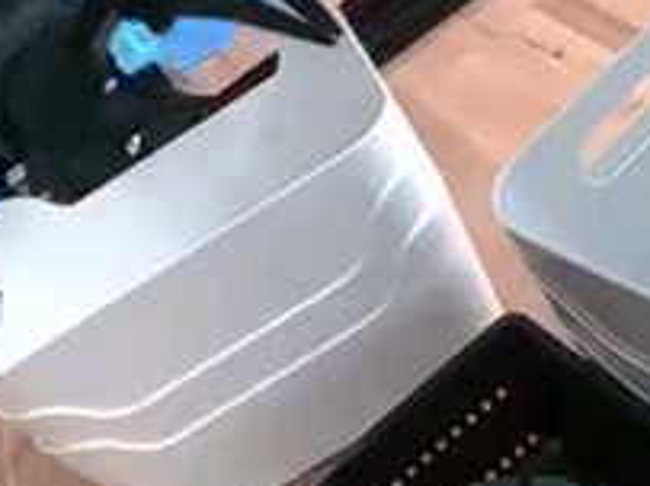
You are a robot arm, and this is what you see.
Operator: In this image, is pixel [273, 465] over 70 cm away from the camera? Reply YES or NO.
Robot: NO.
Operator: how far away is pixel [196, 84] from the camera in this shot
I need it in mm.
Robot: 820 mm.
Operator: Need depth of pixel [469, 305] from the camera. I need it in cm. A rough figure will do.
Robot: 42 cm.
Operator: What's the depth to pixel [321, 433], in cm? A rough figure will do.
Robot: 43 cm.
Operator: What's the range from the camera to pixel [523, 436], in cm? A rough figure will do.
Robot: 37 cm.
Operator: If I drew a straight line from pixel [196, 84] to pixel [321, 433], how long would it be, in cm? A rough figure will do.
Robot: 45 cm.
